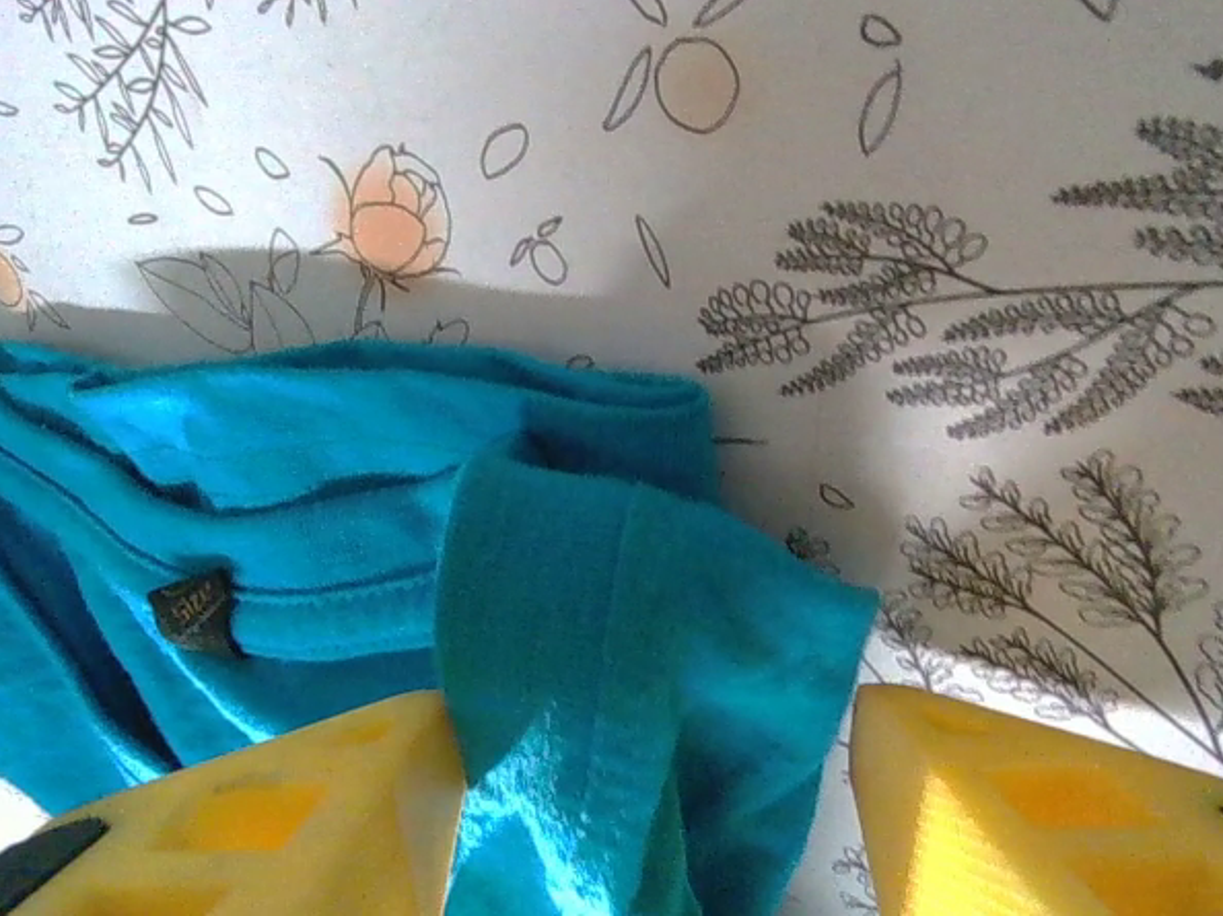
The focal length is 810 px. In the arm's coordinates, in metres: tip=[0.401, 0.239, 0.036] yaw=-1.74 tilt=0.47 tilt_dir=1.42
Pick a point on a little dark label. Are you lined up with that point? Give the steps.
Little dark label: pixel (192, 610)
Spot straight below the gripper: (658, 727)
Error right in the picture ≈ -0.083 m
Error up in the picture ≈ -0.010 m, after correcting for the viewing angle (in raw pixels, the point is above the landing spot)
Picture right, in the arm's axes = (cos(yaw), sin(yaw)) = (cos(-1.74), sin(-1.74)) = (-0.168, -0.986)
Picture up, in the arm's axes = (-sin(yaw), cos(yaw)) = (0.986, -0.168)
Move = error right · picture right + error up · picture up = -0.083 · (-0.168, -0.986) + (-0.010) · (0.986, -0.168) = (0.004, 0.084) m
Goal = tip + move = (0.401, 0.239) + (0.004, 0.084) = (0.405, 0.323) m
Length of the move = √(0.004² + 0.084²) = 0.084 m
Lined up (within 0.02 m)? 0.084 ≥ 0.02, so no
